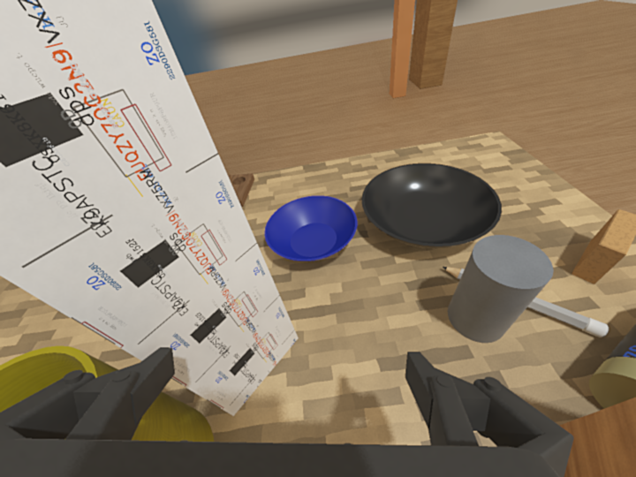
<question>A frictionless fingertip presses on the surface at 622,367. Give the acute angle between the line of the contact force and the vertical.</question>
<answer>About 55°.</answer>
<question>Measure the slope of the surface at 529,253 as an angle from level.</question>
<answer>About 0°.</answer>
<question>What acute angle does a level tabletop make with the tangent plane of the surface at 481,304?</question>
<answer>About 90°.</answer>
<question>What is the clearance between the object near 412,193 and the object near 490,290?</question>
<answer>About 3.1 centimeters.</answer>
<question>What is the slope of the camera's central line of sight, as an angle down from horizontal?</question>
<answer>About 46°.</answer>
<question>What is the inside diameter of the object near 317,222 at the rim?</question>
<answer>About 9.2 centimeters.</answer>
